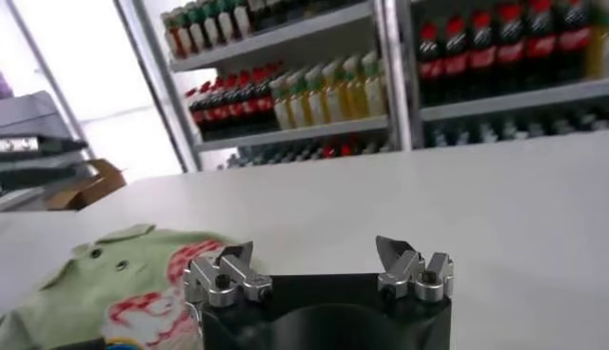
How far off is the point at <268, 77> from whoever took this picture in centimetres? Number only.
126

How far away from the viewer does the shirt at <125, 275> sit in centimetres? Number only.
34

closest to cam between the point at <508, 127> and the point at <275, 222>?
point at <275, 222>

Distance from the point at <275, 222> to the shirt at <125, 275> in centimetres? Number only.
20

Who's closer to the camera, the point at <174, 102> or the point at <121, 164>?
point at <174, 102>

